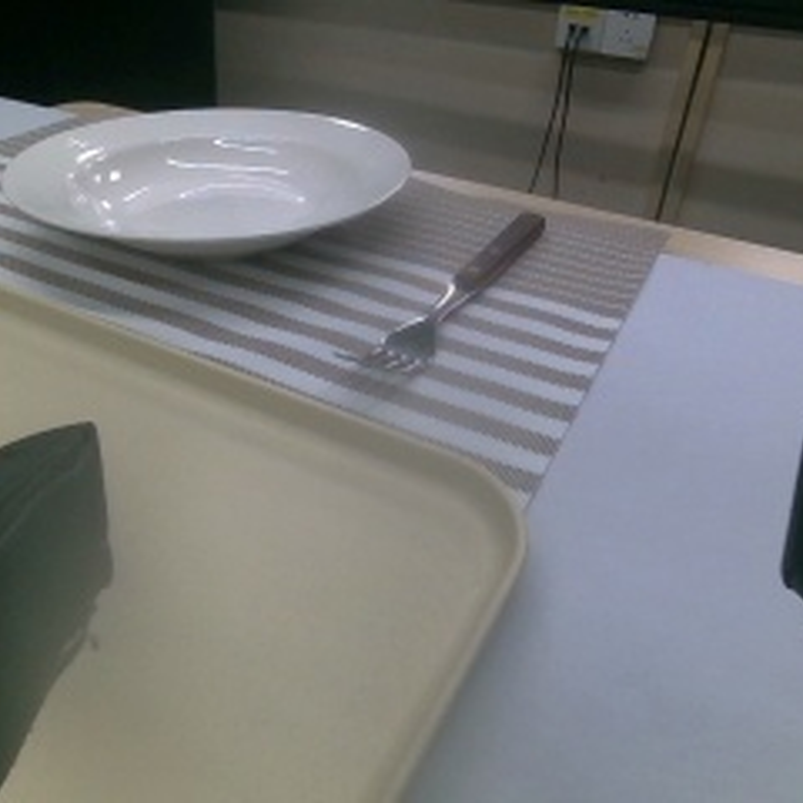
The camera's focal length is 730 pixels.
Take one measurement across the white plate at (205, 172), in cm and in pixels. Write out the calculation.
Real span ≈ 20.1 cm
Opposite edges: (1, 182), (406, 182)
Span in the image = 406 − 1 = 405 px
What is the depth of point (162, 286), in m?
0.34
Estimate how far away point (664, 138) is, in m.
1.39
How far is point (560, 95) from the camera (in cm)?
141.9
